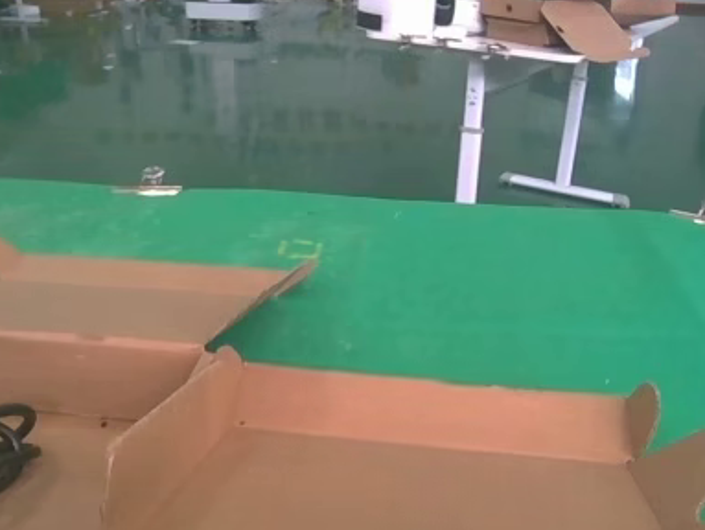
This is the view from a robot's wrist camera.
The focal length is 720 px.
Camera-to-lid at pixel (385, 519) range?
Looks like 33.2cm.
